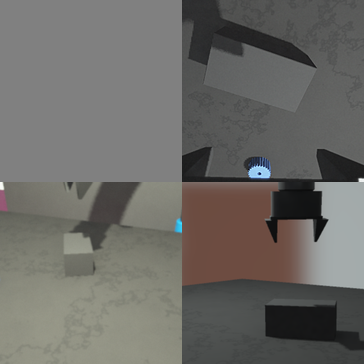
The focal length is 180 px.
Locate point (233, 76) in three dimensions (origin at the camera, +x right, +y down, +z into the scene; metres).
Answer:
(-0.049, -0.018, 0.223)

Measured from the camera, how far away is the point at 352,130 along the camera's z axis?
340mm

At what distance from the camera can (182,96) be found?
300 mm

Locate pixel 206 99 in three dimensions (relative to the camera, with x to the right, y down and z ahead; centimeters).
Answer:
(-11.3, 1.5, 30.4)

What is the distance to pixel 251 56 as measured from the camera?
0.696 feet

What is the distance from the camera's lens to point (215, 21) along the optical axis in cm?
24.9

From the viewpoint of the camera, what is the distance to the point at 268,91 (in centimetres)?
23.3

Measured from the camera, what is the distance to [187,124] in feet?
1.066

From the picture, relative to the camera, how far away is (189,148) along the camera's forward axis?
1.151ft

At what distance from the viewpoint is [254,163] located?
351 millimetres

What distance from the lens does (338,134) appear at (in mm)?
343
